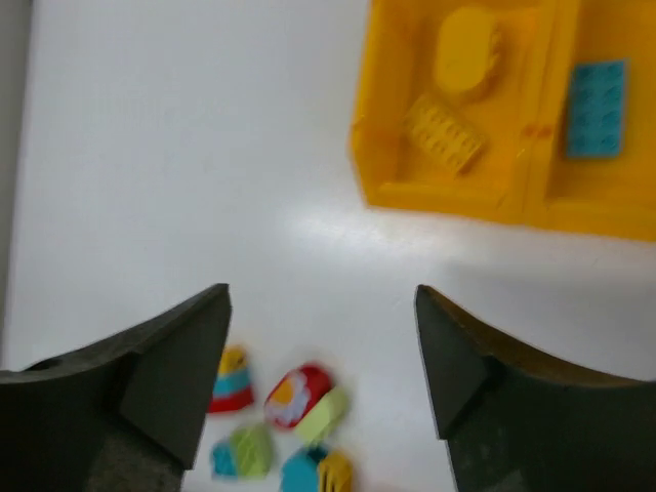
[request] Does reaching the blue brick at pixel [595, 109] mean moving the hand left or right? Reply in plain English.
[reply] Right for the blue brick at pixel [595, 109].
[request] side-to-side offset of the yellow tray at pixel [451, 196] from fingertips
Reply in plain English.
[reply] Something like 0.089 m right.
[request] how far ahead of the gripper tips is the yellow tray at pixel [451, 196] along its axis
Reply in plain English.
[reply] Around 0.136 m to go.
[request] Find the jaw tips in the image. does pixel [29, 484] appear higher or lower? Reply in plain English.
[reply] Pixel [29, 484] is lower in the image.
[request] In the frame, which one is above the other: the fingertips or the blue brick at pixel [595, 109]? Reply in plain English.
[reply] The blue brick at pixel [595, 109] appears above the fingertips in the frame.
